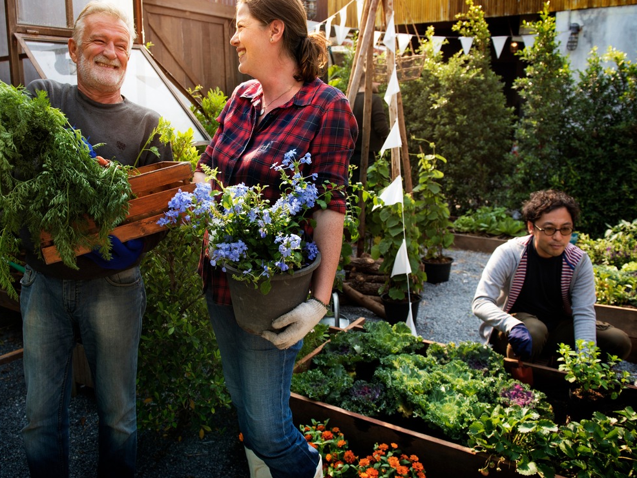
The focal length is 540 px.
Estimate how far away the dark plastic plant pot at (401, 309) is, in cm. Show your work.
Edge pixels: (382, 300), (421, 300)
True span ≈ 31.6 cm
Span in the image = 421 - 382 = 39 px
Depth = focal length · true span / span in the image = 540 · 31.6 / 39 = 437.5 cm
